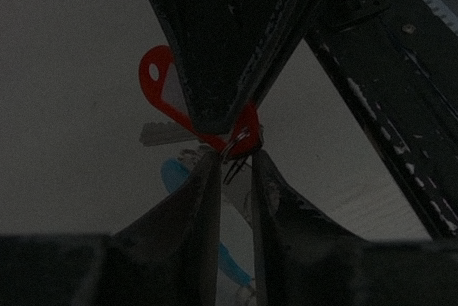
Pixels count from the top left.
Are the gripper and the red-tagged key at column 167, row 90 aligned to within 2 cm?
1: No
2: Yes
1: No
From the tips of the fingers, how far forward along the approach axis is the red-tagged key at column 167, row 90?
0.9 cm.
